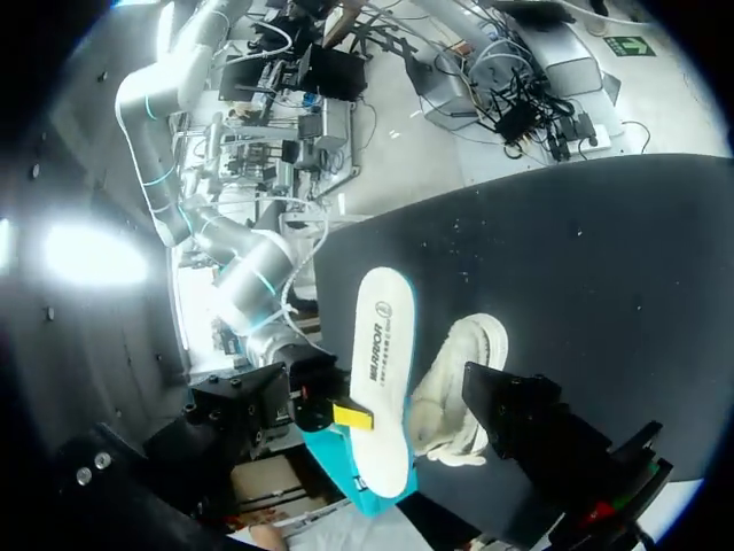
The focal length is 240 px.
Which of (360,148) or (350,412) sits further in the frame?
(360,148)

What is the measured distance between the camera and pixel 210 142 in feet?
3.956

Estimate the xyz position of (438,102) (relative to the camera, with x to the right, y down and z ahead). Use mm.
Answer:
(241, -726, 741)

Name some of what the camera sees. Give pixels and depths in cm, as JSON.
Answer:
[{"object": "insole", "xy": [381, 357], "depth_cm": 18.7}]

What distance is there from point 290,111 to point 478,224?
8.423ft

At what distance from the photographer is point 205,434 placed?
0.162 ft

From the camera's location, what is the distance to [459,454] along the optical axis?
0.278 metres

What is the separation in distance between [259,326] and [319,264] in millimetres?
393

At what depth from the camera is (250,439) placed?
0.068 metres

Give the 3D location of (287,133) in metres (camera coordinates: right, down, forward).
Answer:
(-0.812, -1.348, 1.742)

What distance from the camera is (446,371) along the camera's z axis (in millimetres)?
300

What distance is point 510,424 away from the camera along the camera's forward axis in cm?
6.0

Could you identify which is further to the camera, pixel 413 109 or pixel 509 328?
pixel 413 109

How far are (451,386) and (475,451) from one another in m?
0.126

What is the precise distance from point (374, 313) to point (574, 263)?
22.0 cm

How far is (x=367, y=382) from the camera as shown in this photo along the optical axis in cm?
20.2

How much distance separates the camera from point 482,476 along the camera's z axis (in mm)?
304

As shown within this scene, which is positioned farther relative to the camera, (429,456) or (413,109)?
(413,109)
